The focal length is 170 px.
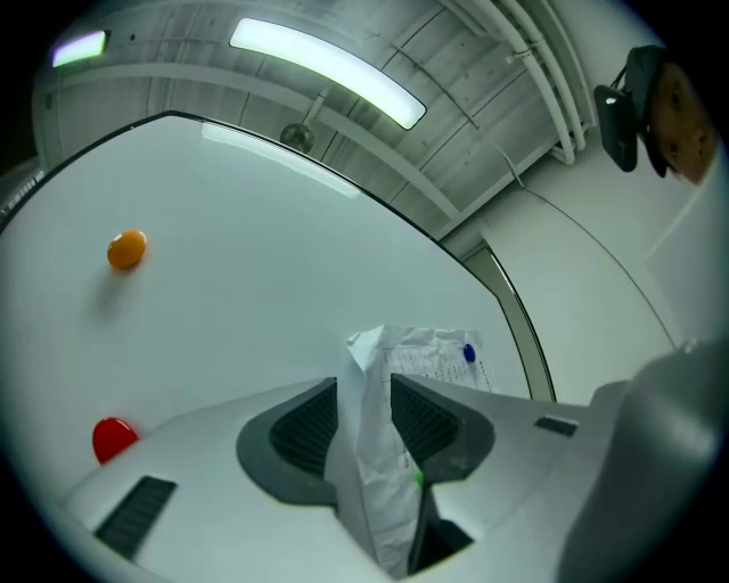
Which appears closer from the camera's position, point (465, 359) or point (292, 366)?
point (292, 366)

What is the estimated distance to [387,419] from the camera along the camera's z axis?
11.3 cm

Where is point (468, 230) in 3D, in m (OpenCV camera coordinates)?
(1.075, -0.621, 1.552)

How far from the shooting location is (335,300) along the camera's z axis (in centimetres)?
14.4

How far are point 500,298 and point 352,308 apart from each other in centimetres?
167.6

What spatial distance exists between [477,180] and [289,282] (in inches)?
76.45

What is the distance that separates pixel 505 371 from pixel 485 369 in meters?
0.14

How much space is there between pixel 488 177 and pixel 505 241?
25.72 inches

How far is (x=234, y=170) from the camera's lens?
145mm

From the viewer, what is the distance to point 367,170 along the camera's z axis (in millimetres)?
1261

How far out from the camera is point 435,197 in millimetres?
1286

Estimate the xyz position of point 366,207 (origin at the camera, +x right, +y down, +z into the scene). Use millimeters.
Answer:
(4, -144, 280)

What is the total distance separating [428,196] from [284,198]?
56.95 inches

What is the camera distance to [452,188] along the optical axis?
1.39 meters

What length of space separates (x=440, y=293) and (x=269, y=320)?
0.26 m

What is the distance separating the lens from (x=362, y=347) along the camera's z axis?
132 mm

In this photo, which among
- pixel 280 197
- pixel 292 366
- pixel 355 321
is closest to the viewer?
pixel 292 366

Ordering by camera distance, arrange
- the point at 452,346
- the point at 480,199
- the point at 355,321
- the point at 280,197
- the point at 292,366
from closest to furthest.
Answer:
the point at 292,366 → the point at 355,321 → the point at 280,197 → the point at 452,346 → the point at 480,199

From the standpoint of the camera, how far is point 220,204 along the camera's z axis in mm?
118

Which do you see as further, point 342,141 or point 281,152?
point 342,141

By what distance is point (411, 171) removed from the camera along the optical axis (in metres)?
1.11

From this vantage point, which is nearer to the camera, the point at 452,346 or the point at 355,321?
the point at 355,321

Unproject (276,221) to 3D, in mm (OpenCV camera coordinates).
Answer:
(-84, -67, 148)
